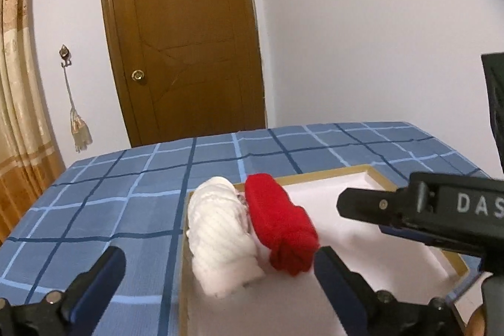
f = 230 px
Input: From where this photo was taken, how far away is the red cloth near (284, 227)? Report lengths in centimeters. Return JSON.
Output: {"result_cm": 20.1}
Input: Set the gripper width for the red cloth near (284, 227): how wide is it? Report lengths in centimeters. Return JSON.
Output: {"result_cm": 5.4}
